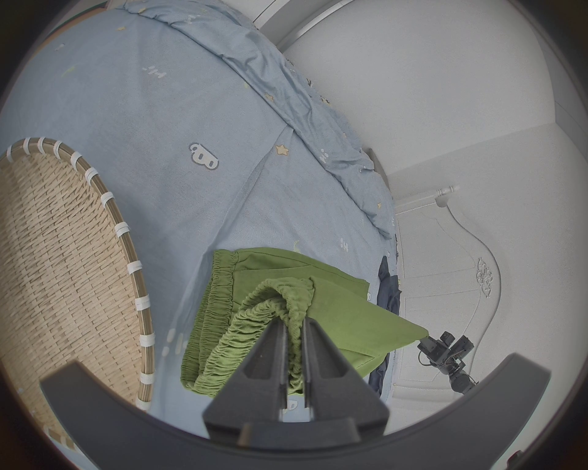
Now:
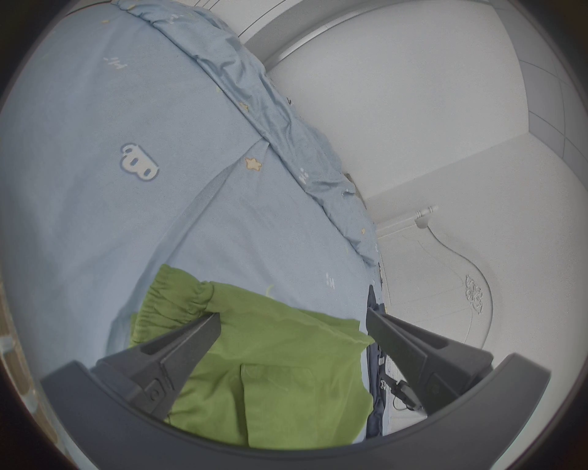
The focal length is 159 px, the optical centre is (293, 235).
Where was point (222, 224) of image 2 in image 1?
[264, 197]
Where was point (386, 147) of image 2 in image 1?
[410, 122]
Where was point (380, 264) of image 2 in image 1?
[398, 238]
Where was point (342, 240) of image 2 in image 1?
[359, 212]
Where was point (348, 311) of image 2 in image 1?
[359, 272]
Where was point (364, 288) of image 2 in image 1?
[377, 257]
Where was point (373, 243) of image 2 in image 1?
[389, 217]
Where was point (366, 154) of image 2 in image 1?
[388, 129]
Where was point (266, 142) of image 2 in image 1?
[291, 129]
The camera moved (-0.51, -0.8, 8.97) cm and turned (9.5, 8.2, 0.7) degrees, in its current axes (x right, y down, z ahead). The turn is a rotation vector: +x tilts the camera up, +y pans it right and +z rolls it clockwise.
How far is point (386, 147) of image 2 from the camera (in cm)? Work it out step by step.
Match in image 1: (410, 122)
Lens distortion: too large to triangulate
Depth: about 121.1 cm
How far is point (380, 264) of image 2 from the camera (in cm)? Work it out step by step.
Match in image 1: (398, 238)
Lens distortion: too large to triangulate
Depth: about 106.4 cm
